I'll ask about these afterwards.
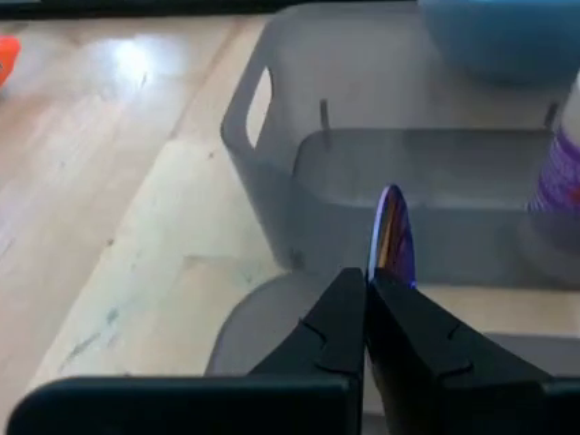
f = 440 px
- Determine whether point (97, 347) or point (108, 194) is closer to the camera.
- Point (97, 347)
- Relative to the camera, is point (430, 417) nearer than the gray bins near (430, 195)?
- Yep
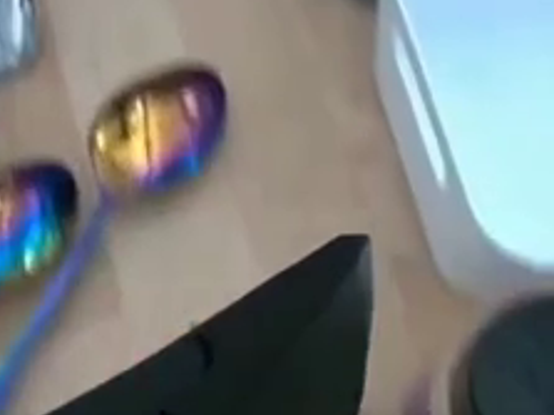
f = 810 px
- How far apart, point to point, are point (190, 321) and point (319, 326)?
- 221 millimetres
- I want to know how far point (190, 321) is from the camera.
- 298 millimetres
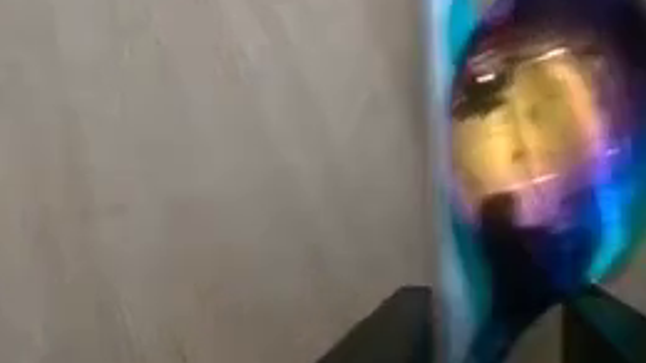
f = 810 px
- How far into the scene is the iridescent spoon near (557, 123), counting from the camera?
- 94 millimetres
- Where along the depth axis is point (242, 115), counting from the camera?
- 118 millimetres
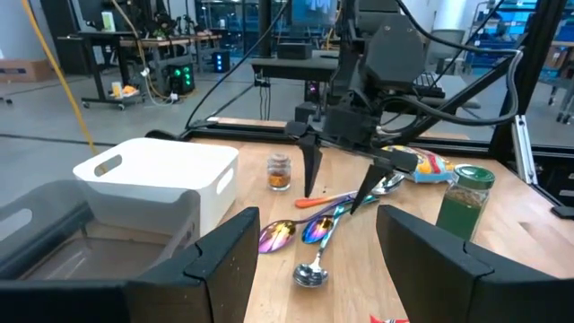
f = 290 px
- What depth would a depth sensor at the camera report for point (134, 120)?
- 3486 millimetres
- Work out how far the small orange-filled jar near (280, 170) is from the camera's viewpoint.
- 492 millimetres
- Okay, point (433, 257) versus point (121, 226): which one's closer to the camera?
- Point (433, 257)
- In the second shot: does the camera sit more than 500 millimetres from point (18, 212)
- Nope
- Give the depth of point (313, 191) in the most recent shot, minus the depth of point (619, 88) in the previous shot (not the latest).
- 410 millimetres
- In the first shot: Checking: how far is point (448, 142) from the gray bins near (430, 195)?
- 50 millimetres
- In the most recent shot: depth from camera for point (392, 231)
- 92 millimetres
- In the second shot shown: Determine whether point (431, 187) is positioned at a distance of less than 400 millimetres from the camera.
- Yep
